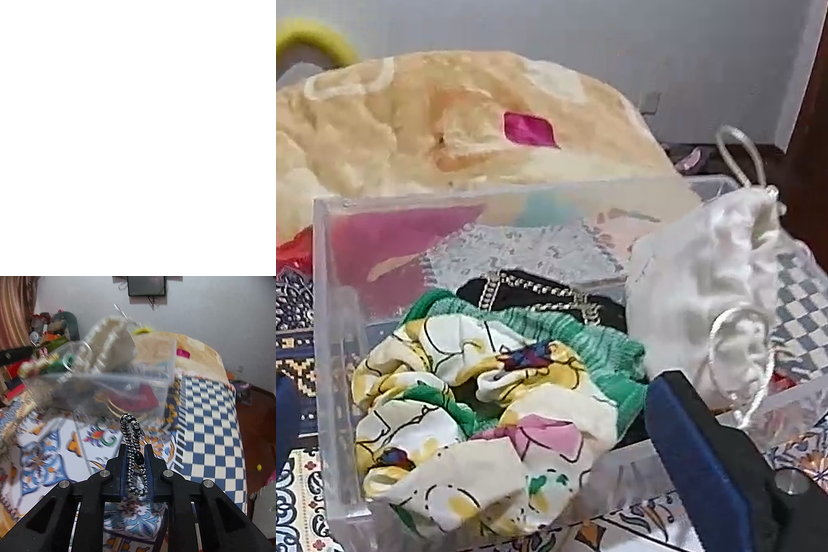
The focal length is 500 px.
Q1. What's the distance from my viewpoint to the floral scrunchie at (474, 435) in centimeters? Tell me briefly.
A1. Depth: 13.3 centimetres.

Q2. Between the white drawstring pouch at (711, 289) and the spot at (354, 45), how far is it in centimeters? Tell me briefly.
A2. 147.4 centimetres or so.

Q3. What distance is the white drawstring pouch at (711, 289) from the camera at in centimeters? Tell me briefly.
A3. 19.1 centimetres.

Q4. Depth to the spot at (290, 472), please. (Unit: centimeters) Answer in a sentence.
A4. It's roughly 19.8 centimetres from the lens.

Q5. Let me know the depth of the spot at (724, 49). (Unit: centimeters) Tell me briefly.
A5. Somewhere near 187.9 centimetres.

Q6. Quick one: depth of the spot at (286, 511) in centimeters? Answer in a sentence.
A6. Its depth is about 18.4 centimetres.

